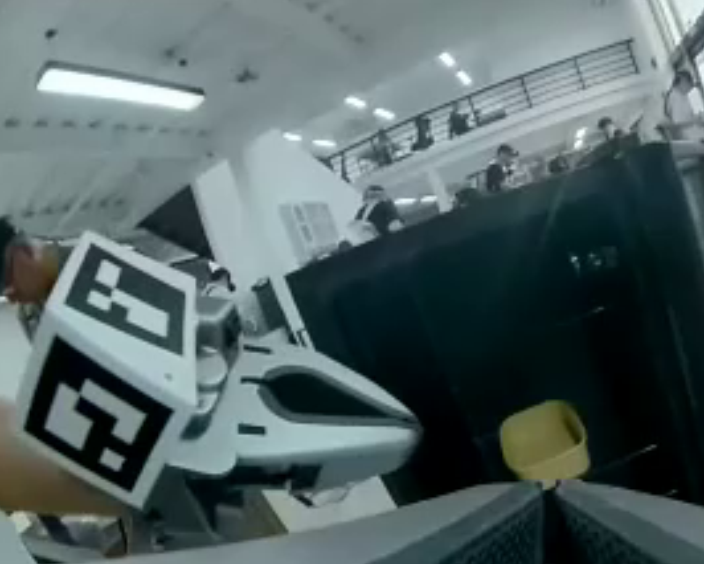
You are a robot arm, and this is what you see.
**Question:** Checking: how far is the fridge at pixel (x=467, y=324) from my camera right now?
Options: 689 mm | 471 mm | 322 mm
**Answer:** 471 mm

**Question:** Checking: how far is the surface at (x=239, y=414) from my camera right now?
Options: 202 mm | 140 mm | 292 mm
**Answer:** 202 mm

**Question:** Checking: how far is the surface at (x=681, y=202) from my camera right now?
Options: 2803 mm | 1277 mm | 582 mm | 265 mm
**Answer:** 265 mm

